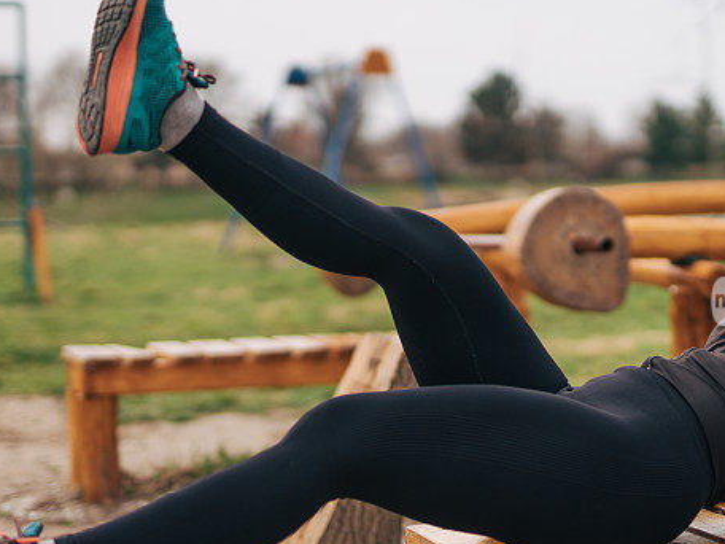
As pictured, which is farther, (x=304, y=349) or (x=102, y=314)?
(x=102, y=314)

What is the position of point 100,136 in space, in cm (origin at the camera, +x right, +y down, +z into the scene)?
(-45, -24, 203)

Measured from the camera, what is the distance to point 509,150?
94.5 feet

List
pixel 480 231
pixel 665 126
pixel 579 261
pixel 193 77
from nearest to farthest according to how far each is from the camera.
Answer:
pixel 193 77, pixel 579 261, pixel 480 231, pixel 665 126

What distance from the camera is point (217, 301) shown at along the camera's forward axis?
1152 centimetres

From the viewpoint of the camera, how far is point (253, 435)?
588cm

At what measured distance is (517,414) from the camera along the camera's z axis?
6.14 feet

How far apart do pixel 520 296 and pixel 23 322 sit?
6144 mm

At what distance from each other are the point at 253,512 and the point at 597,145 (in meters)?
23.8

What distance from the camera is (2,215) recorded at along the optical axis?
20020 millimetres

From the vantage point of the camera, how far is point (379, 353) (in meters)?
3.86

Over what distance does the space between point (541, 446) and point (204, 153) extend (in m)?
0.77

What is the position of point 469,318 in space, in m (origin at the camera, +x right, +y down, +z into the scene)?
(0.20, 0.09, 2.17)

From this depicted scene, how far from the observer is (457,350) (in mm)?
2189

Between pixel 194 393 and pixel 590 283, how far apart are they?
3467mm

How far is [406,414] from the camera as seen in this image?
1.85 metres

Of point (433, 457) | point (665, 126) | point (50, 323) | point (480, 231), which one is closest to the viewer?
point (433, 457)

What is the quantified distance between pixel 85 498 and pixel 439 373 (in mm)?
2951

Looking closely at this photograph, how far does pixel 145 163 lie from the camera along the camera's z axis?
25819mm

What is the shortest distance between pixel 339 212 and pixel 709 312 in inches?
113

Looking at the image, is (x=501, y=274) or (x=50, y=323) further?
(x=50, y=323)

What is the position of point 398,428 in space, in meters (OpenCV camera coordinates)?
(0.06, 0.25, 1.84)

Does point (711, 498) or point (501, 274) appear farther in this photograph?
point (501, 274)
